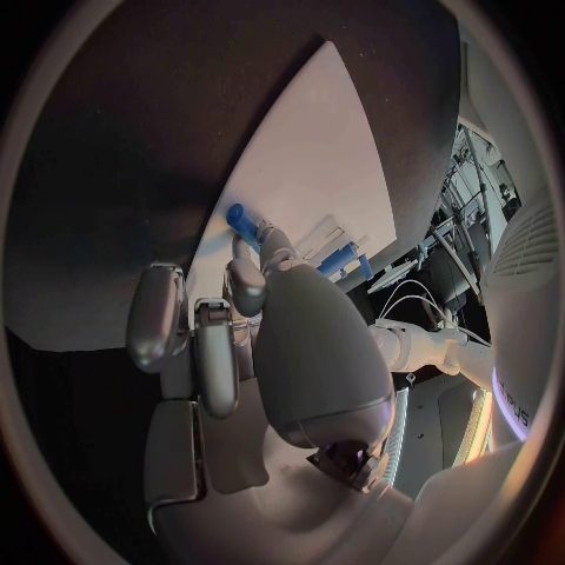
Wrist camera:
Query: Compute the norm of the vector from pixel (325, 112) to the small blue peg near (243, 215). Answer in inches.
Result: 3
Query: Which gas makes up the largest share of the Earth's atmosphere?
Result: Nitrogen
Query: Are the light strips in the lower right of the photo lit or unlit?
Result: The light strips are lit.
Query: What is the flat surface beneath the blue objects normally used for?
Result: It is normally used for supporting items while they are worked on.
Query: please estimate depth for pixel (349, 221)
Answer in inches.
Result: 7
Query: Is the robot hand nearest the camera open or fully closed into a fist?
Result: Open, not a fist
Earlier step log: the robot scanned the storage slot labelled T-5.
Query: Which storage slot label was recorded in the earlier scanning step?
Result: T-5
